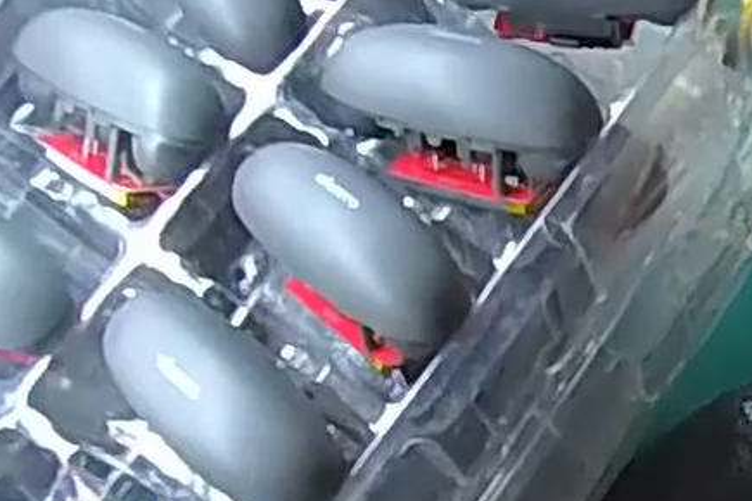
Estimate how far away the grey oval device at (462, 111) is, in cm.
27.8
